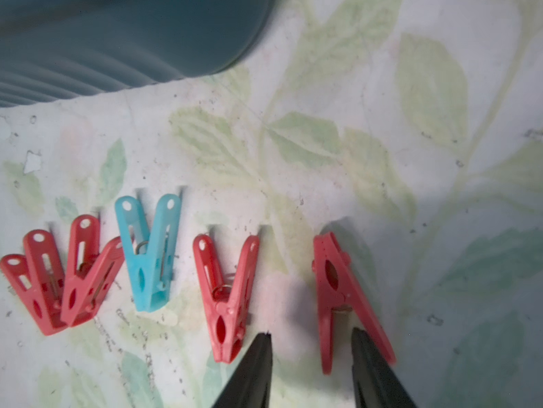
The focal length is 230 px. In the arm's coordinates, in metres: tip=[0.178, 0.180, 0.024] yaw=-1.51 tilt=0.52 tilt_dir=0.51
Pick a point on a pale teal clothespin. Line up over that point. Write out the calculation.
Pale teal clothespin: pixel (149, 260)
Going straight down, the gripper lands at: (313, 325)
Gap right in the picture: about -0.080 m
Gap up in the picture: about 0.026 m
Picture right, in the arm's axes = (cos(yaw), sin(yaw)) = (cos(-1.51), sin(-1.51)) = (0.061, -0.998)
Picture up, in the arm's axes = (-sin(yaw), cos(yaw)) = (0.998, 0.061)
Move = gap right * picture right + gap up * picture up = -0.080 * (0.061, -0.998) + 0.026 * (0.998, 0.061) = (0.021, 0.081) m
Goal = tip + move = (0.178, 0.180) + (0.021, 0.081) = (0.199, 0.261) m
Length of the move = sqrt(0.021^2 + 0.081^2) = 0.084 m
Already lined up (within 0.02 m)? 0.084 >= 0.02, so no
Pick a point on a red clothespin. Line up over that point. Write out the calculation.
Red clothespin: pixel (340, 293)
Going straight down, the gripper lands at: (313, 325)
Gap right in the picture: about 0.013 m
Gap up in the picture: about 0.018 m
Picture right, in the arm's axes = (cos(yaw), sin(yaw)) = (cos(-1.51), sin(-1.51)) = (0.061, -0.998)
Picture up, in the arm's axes = (-sin(yaw), cos(yaw)) = (0.998, 0.061)
Move = gap right * picture right + gap up * picture up = 0.013 * (0.061, -0.998) + 0.018 * (0.998, 0.061) = (0.019, -0.012) m
Goal = tip + move = (0.178, 0.180) + (0.019, -0.012) = (0.197, 0.168) m
Length of the move = sqrt(0.019^2 + (-0.012)^2) = 0.022 m
Already lined up (within 0.02 m)? 0.022 >= 0.02, so no
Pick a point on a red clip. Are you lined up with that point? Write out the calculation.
Red clip: pixel (90, 277)
Going straight down, the gripper lands at: (313, 325)
Gap right in the picture: about -0.117 m
Gap up in the picture: about 0.015 m
Picture right, in the arm's axes = (cos(yaw), sin(yaw)) = (cos(-1.51), sin(-1.51)) = (0.061, -0.998)
Picture up, in the arm's axes = (-sin(yaw), cos(yaw)) = (0.998, 0.061)
Move = gap right * picture right + gap up * picture up = -0.117 * (0.061, -0.998) + 0.015 * (0.998, 0.061) = (0.008, 0.118) m
Goal = tip + move = (0.178, 0.180) + (0.008, 0.118) = (0.186, 0.298) m
Length of the move = sqrt(0.008^2 + 0.118^2) = 0.118 m
Lined up (within 0.02 m)? 0.118 >= 0.02, so no
